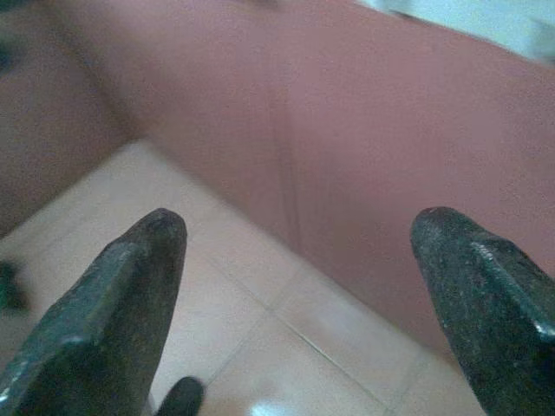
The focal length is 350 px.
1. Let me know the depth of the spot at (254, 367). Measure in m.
0.746 meters
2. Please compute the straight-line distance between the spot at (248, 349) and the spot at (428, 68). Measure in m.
0.681 meters
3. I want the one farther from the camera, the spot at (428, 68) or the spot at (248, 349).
The spot at (248, 349)
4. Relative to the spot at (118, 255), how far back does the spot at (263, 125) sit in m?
0.456 meters
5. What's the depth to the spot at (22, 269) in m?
0.927 meters
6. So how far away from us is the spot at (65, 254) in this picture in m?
0.936 meters
